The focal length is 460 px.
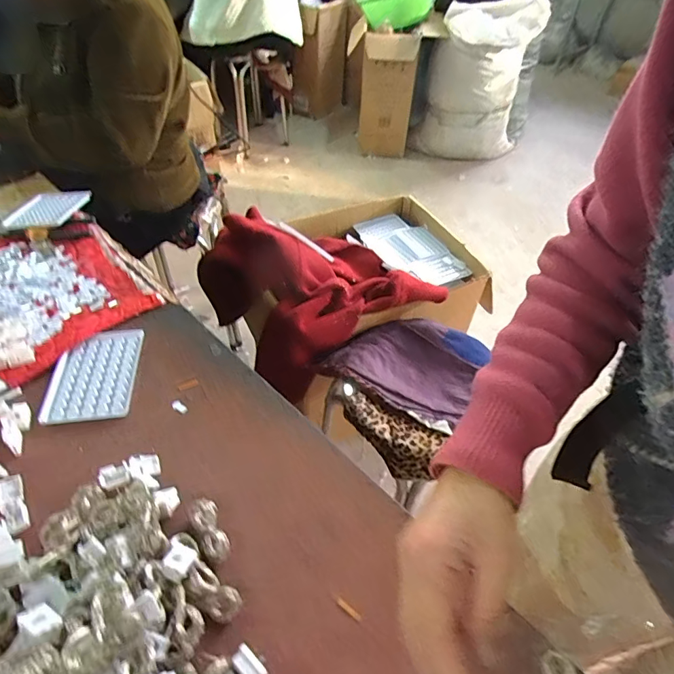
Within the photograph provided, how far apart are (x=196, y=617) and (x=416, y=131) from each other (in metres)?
2.58

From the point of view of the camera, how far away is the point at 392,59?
2.24 metres

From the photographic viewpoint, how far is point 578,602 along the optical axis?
43.6 cm

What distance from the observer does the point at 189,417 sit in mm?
525

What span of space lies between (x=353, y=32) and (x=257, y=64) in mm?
536

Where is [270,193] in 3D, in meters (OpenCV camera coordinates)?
(-0.327, -0.707, 2.283)

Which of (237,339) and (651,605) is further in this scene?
(237,339)

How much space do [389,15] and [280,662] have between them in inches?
100.51

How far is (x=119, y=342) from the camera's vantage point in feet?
1.94

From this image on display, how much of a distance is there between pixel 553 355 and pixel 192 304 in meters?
1.54

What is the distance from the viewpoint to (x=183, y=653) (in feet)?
1.19

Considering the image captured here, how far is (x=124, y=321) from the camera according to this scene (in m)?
0.62

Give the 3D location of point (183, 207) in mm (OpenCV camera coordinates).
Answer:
(-394, -333, 1188)

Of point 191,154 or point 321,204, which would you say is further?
point 321,204

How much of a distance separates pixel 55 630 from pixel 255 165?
7.657ft

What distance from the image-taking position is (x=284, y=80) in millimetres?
2483

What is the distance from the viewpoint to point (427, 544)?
26.6cm

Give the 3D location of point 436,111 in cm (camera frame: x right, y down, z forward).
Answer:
(51.3, -116.0, 237.8)

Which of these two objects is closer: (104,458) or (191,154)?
(104,458)

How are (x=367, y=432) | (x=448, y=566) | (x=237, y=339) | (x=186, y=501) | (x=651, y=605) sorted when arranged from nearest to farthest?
(x=448, y=566) < (x=651, y=605) < (x=186, y=501) < (x=367, y=432) < (x=237, y=339)

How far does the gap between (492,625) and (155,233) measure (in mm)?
1136

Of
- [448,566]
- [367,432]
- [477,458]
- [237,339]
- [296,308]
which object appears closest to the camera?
[448,566]

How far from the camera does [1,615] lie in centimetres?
37.6
